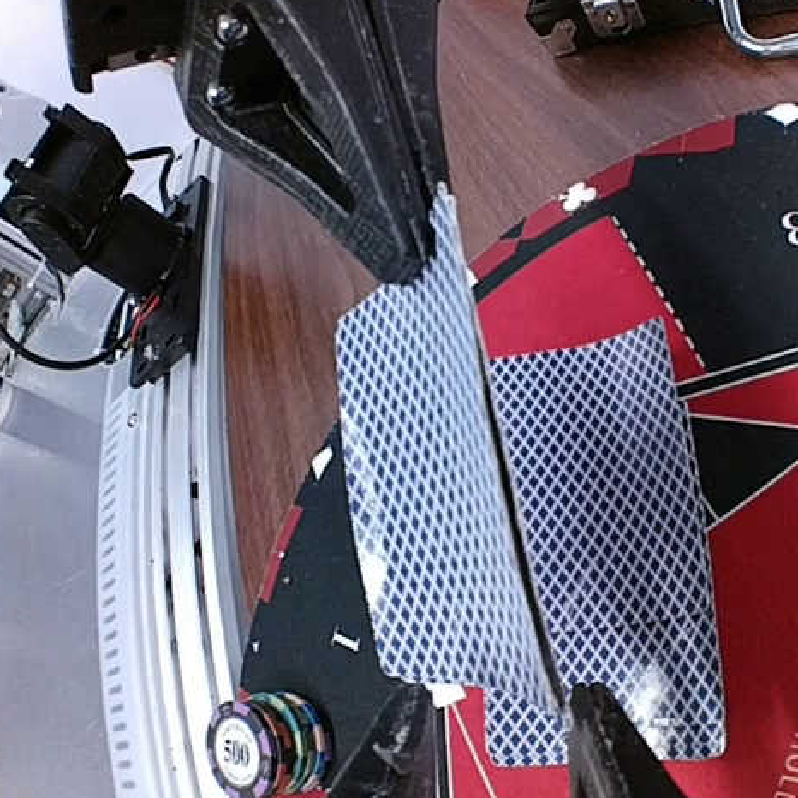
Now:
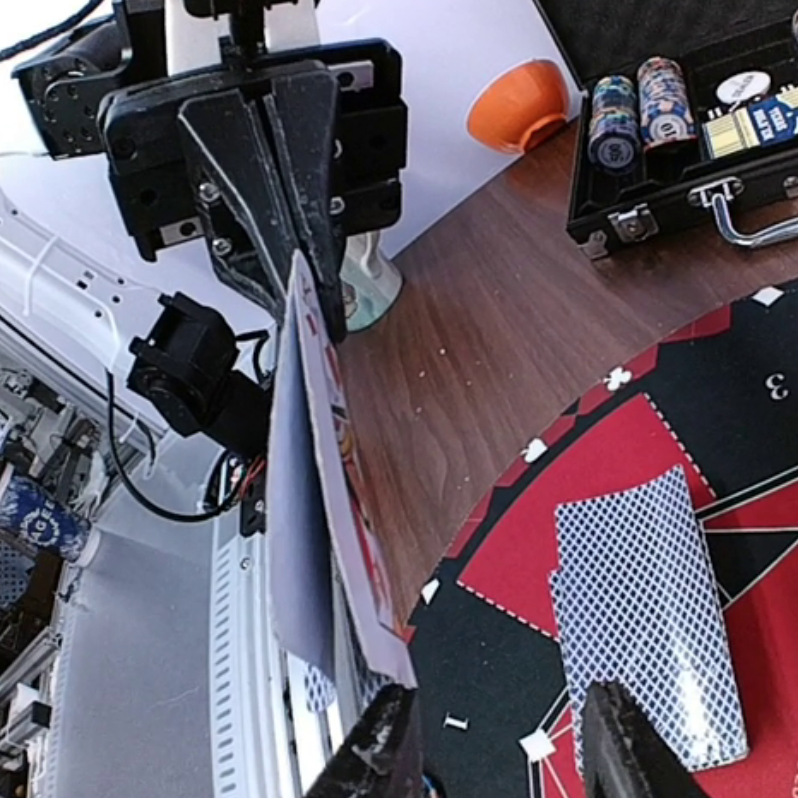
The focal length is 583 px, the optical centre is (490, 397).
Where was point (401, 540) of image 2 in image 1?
[294, 393]
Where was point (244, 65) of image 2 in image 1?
moved
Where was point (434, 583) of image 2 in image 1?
[326, 452]
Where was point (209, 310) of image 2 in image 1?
[100, 127]
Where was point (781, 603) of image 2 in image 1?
[786, 533]
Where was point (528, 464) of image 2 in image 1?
hidden
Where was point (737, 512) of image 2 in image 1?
[733, 393]
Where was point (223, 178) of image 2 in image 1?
moved
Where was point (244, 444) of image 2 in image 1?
[138, 279]
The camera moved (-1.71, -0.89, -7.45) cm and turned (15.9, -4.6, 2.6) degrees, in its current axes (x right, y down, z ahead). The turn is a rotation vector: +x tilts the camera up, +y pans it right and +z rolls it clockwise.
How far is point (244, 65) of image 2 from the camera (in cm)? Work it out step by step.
In image 1: it moved, so can't triangulate
Estimated depth ≈ 15.1 cm
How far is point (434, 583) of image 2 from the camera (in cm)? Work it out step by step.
In image 1: (326, 452)
Lens distortion: small
Corrected for the turn = (326, 452) rotated by (-15.9, 4.6, -2.6) degrees = (373, 628)
Parallax in x = 373 - 434 = -61 px
Pixels from centre = 373 - 490 = -117 px
Depth = (focal length × move right - pixels from centre × move ahead) / parallax = (583 × (-1.71) - (-117) × (-7.45)) / (-61) = (-996.93 - 871.65) / (-61) = -1868.58 / (-61) = 30.6 cm
